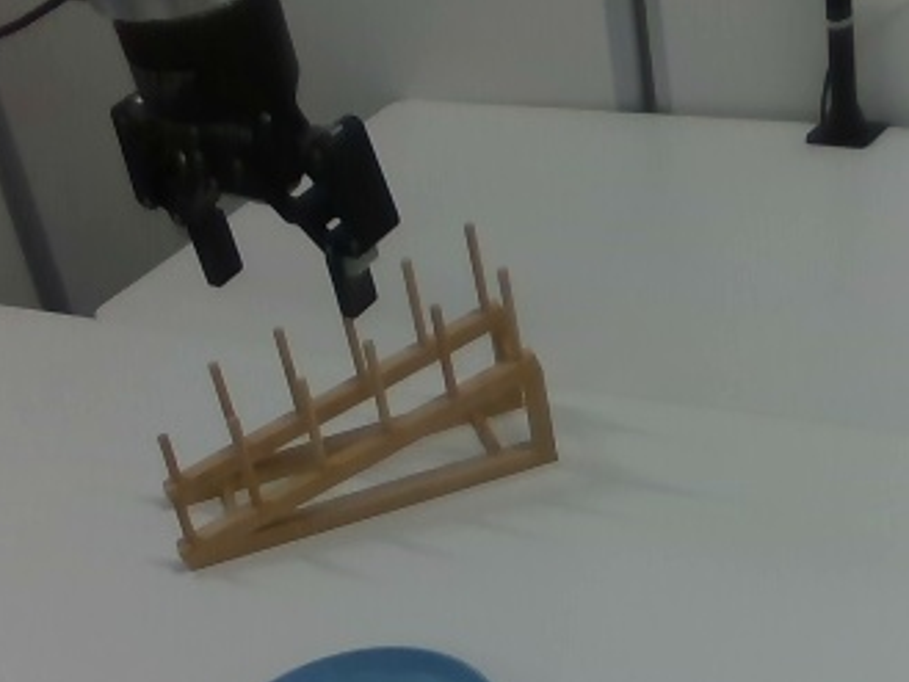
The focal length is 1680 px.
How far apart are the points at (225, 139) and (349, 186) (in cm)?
7.0
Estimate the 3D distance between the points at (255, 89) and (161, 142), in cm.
9.7
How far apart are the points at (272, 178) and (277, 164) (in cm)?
0.8
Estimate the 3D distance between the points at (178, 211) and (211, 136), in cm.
6.4
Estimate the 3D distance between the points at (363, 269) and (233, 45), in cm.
12.6
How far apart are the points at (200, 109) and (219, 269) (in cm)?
13.4
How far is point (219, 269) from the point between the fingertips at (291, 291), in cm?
4.4
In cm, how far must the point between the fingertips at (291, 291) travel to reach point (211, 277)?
4.6
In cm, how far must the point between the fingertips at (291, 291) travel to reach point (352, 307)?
5.1
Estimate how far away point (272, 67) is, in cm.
76.3
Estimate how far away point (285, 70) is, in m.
0.774
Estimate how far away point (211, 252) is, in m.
0.870
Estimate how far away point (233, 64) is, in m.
0.749
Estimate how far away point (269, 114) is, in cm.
77.1
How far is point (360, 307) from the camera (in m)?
0.832
